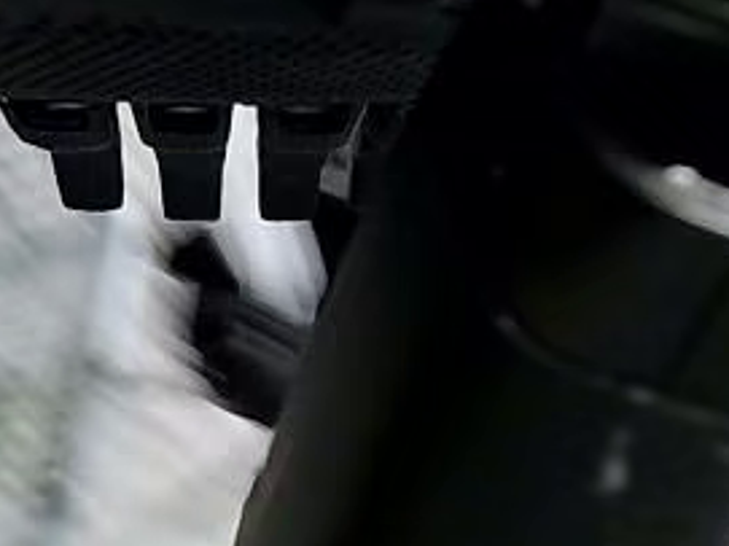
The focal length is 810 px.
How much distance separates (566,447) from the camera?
0.06 meters

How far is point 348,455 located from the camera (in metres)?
0.06

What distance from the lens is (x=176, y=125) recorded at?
13.6cm

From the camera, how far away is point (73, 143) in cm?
13.1

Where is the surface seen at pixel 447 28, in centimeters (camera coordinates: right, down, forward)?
(0.7, -2.0, 7.0)

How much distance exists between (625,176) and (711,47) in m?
0.01

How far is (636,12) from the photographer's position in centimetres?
5.4

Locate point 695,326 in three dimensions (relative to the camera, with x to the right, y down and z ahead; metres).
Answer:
(0.019, 0.003, 0.050)

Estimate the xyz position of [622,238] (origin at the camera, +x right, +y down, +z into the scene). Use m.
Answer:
(0.014, -0.002, 0.049)

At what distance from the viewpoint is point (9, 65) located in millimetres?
80

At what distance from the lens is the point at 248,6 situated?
0.07m

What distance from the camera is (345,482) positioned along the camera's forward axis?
0.209 ft

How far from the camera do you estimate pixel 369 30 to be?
0.240 ft
